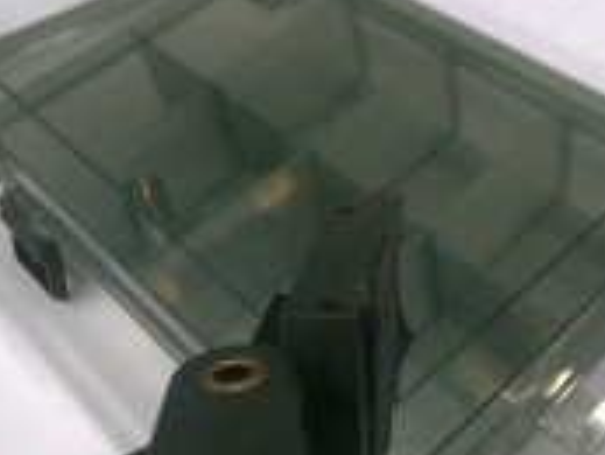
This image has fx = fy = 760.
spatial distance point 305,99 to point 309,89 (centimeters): 0.4
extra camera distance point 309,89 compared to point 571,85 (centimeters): 6.5
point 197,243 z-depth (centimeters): 21.9
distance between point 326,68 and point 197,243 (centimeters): 9.9
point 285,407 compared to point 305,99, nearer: point 285,407
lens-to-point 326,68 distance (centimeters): 28.6
